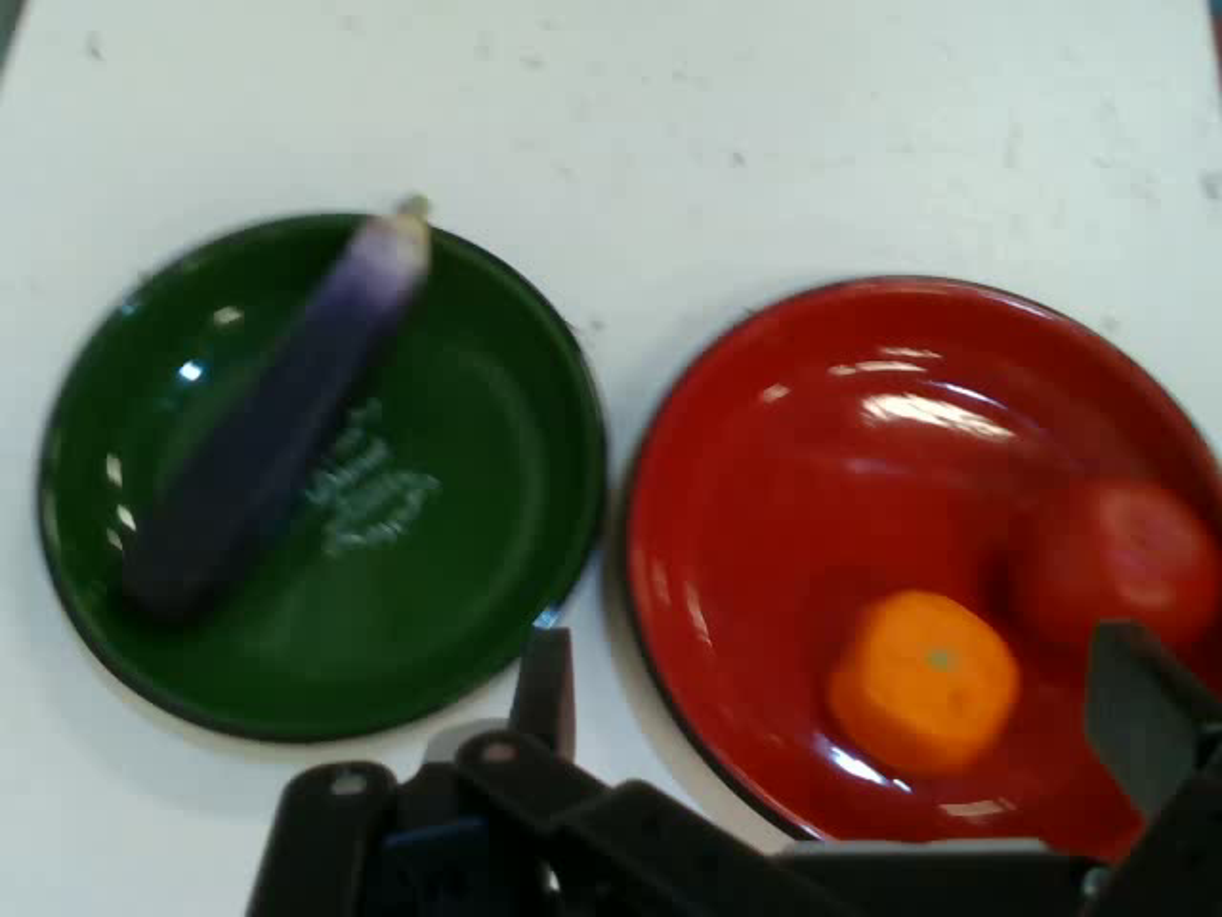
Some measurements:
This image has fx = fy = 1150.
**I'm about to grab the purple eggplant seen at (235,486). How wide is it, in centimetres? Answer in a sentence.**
The purple eggplant seen at (235,486) is approximately 3.4 cm in width.

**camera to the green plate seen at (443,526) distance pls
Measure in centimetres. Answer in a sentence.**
The camera sees the green plate seen at (443,526) at a depth of 47.3 cm.

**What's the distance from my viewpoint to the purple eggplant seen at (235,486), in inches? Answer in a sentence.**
The camera sees the purple eggplant seen at (235,486) at a depth of 17.0 in.

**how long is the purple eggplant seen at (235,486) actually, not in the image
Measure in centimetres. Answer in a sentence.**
The longest visible dimension of the purple eggplant seen at (235,486) is 18.6 cm.

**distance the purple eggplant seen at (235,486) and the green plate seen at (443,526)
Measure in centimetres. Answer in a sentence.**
The real-world distance between the purple eggplant seen at (235,486) and the green plate seen at (443,526) is approximately 8.4 cm.

